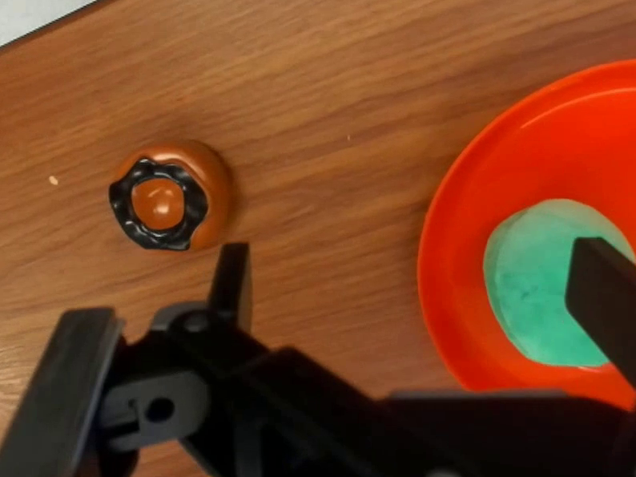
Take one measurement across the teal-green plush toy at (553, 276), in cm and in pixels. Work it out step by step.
Actual size ≈ 7.1 cm
Opposite edges: (531, 359), (574, 201)
Apparent size = √((574 − 531)² + (359 − 201)²) = 164 px
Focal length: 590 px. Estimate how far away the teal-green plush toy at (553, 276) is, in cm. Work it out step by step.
Depth = focal length × actual size / apparent size = 590 × 7.1 / 164 = 25.5 cm
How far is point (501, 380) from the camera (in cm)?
30.4
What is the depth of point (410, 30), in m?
0.277
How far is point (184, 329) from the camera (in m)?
0.114
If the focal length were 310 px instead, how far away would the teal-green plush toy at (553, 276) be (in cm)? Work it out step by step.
Depth = focal length × actual size / apparent size = 310 × 7.1 / 164 = 13.4 cm
